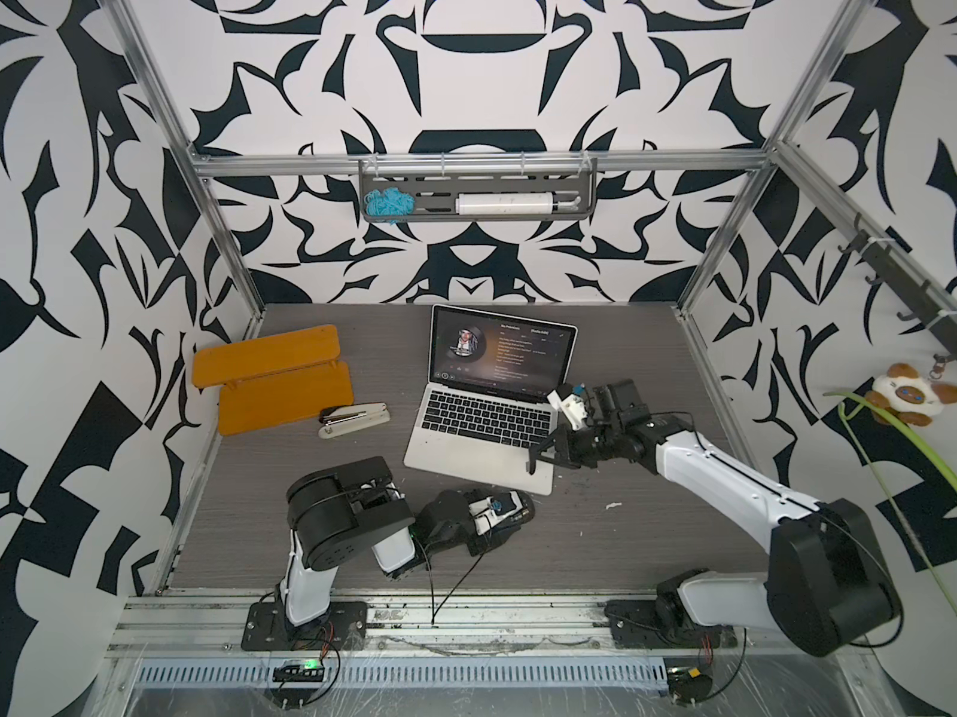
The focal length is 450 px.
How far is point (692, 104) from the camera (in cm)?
86.6
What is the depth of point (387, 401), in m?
1.018
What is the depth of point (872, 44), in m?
0.727
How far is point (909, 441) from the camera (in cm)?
60.7
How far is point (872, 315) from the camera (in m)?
0.729
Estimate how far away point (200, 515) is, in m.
0.876
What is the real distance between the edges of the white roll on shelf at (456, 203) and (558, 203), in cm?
20.5
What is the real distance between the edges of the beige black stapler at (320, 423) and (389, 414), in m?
0.148
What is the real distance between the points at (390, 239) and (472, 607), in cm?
80.6
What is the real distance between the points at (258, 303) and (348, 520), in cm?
89.9
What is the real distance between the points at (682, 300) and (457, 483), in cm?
81.7
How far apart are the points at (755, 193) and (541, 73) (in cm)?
54.1
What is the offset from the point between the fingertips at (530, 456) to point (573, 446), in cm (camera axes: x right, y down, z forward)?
5.8, -3.5, -7.6
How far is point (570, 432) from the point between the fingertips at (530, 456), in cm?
10.4
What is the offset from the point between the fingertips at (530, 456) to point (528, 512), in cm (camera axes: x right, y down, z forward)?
0.0, 11.2, 2.4
